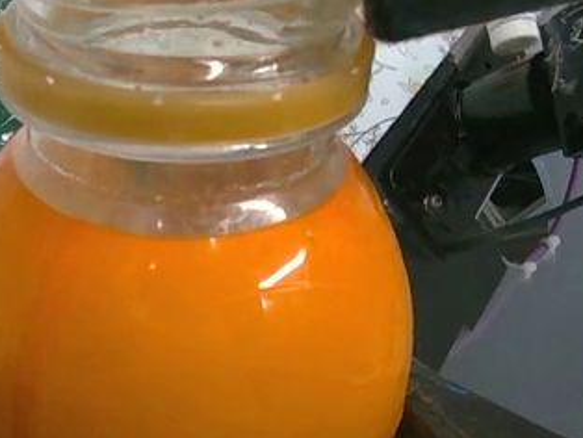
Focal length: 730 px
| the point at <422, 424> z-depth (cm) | 9.4 |
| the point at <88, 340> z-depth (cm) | 7.3 |
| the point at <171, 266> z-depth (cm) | 7.4 |
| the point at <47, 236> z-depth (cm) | 7.6 |
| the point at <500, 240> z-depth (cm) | 51.2 |
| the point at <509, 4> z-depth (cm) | 6.5 |
